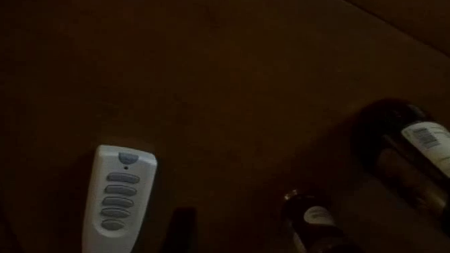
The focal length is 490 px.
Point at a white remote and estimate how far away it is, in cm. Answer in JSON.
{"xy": [124, 166], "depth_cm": 40.4}
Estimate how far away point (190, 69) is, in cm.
39.4
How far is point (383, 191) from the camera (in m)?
0.50
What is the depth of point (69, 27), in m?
0.36
